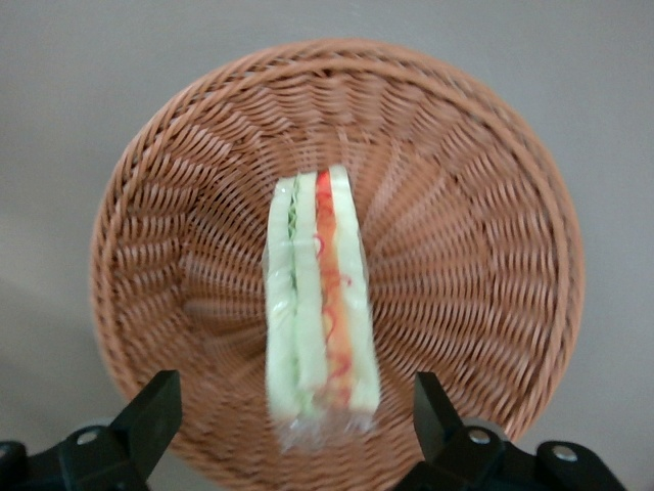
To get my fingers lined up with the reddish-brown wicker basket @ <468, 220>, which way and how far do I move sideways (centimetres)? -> right by 10.5
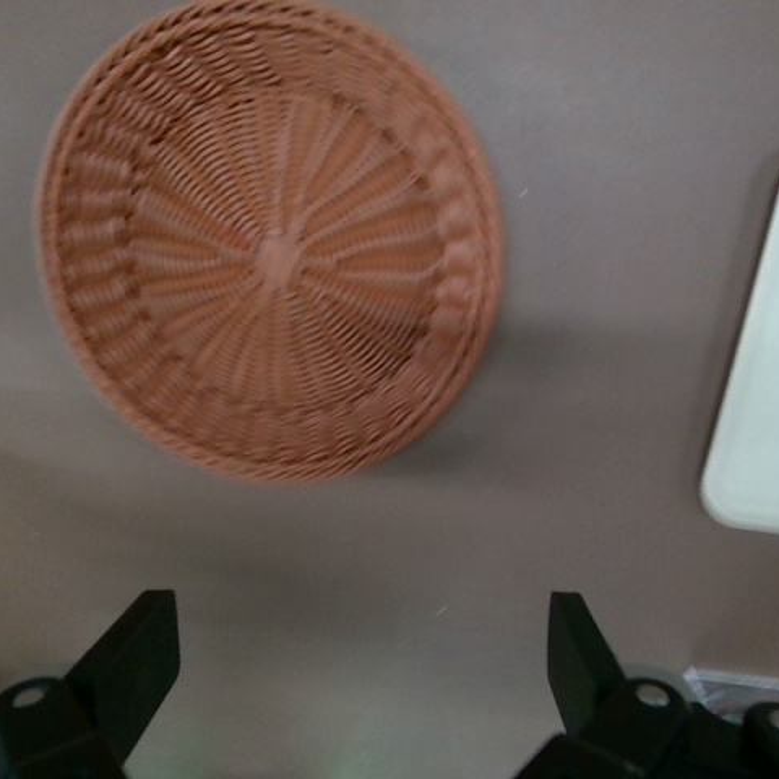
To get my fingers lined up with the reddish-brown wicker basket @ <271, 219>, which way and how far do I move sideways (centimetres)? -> left by 8.3
